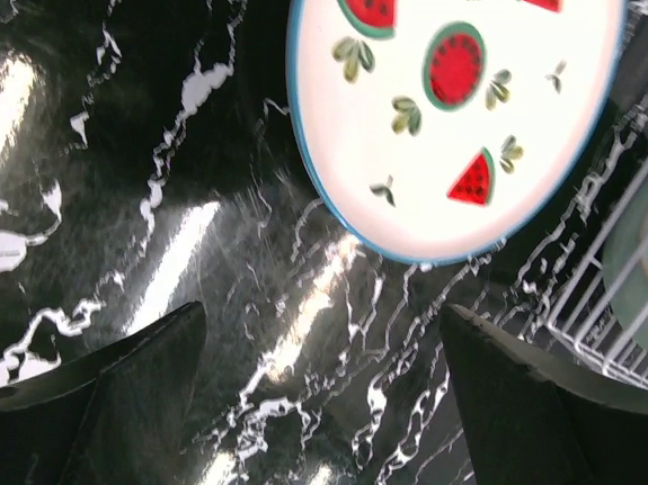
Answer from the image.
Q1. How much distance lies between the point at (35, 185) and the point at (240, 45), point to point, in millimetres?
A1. 106

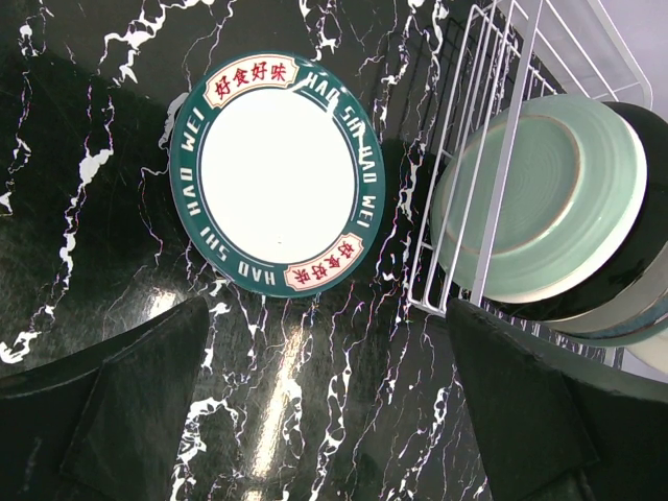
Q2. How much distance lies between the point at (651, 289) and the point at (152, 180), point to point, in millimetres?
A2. 434

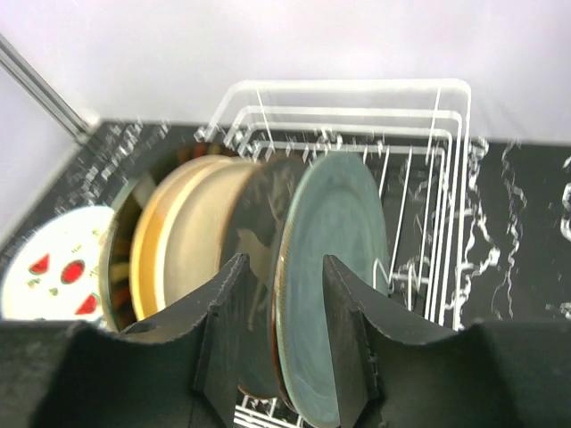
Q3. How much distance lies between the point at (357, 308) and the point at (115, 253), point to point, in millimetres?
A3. 224

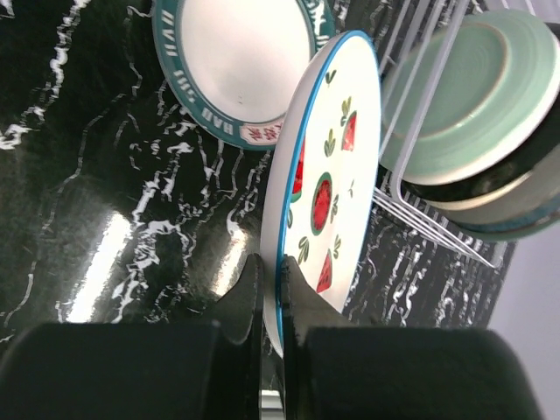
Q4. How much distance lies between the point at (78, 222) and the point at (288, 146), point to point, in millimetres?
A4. 231

